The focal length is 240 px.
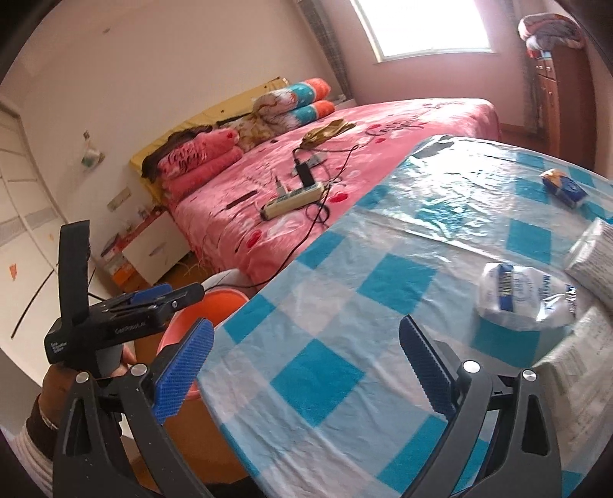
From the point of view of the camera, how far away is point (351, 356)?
16.6cm

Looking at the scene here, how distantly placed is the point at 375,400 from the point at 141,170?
2075mm

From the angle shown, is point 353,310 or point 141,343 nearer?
point 353,310

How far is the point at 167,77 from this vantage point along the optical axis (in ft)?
4.788

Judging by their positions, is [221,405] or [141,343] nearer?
[221,405]

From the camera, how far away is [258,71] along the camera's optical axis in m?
2.003

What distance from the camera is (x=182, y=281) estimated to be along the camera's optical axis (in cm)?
154.0

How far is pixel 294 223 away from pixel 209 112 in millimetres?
2029

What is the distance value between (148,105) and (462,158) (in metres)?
2.379

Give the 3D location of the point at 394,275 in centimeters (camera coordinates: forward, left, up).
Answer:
(20.8, -7.8, -2.0)

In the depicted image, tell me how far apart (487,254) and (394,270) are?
0.096m

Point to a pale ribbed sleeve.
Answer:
(27, 456)

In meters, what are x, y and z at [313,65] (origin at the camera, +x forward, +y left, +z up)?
(2.357, -0.063, 2.439)

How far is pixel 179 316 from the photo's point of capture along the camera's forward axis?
0.405m

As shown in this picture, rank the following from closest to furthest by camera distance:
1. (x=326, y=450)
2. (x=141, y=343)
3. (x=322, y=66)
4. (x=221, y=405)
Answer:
1. (x=326, y=450)
2. (x=221, y=405)
3. (x=141, y=343)
4. (x=322, y=66)

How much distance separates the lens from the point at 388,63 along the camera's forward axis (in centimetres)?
194.5

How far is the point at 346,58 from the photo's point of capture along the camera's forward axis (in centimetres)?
220.3

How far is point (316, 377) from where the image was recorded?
163 millimetres
